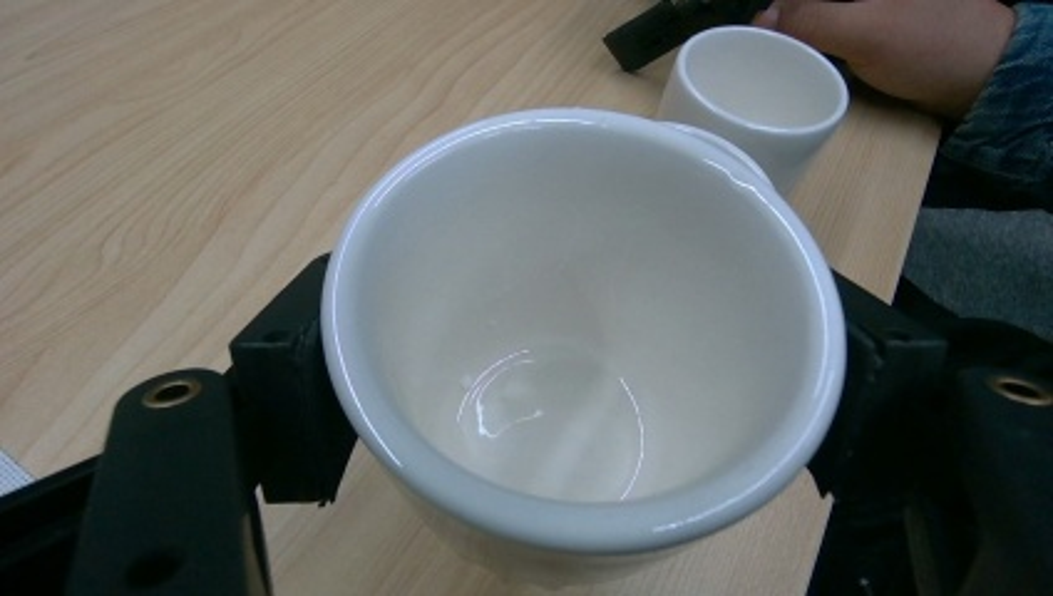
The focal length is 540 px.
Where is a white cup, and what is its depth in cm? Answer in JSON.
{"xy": [584, 336], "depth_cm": 12.1}
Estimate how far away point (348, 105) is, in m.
0.27
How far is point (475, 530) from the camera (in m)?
0.06
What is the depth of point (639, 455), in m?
0.11
